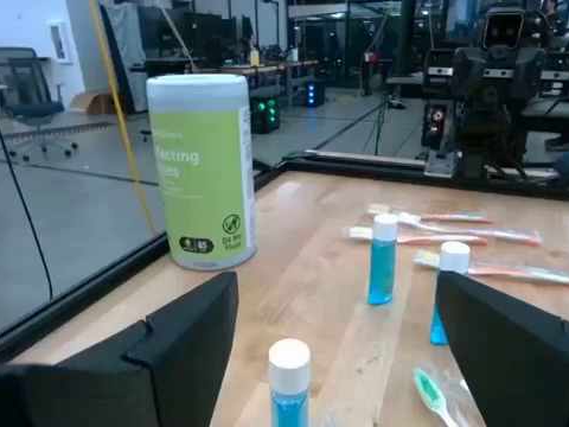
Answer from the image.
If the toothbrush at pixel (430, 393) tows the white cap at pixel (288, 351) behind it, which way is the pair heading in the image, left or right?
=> right
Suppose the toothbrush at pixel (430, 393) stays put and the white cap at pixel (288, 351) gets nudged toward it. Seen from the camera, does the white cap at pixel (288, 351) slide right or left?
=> right
